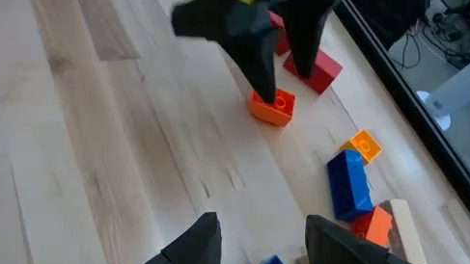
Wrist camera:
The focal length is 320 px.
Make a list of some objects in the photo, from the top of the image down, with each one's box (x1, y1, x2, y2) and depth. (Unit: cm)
orange toy brick: [340, 129, 382, 165], 34.3 cm
blue toy brick: [327, 149, 373, 222], 29.9 cm
orange toy brick: [351, 206, 392, 247], 28.3 cm

